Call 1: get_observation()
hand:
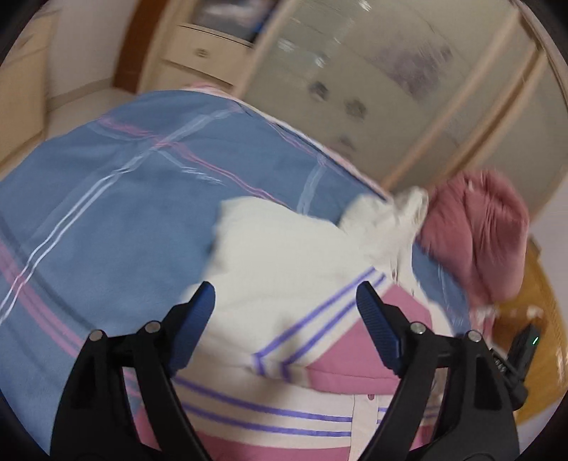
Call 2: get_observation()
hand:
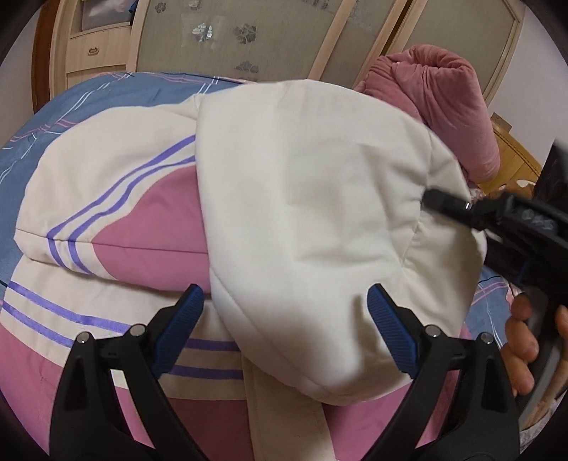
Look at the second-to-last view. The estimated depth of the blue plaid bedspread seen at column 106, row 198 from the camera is 219 millimeters.
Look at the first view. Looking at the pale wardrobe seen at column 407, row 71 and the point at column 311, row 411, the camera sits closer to the point at column 311, row 411.
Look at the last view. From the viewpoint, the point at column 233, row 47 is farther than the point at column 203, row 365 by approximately 493 millimeters.
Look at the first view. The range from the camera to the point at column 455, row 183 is 676 millimeters.
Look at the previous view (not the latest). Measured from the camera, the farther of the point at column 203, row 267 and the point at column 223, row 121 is the point at column 223, row 121.
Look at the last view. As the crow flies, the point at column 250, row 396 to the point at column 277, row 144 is 172 millimeters.
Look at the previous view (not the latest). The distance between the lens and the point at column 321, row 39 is 579 millimeters.
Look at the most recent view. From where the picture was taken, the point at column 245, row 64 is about 671 millimeters away.
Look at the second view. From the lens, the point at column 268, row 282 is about 111 millimeters away.
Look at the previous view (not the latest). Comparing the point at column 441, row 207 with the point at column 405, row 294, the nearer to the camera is the point at column 405, row 294.
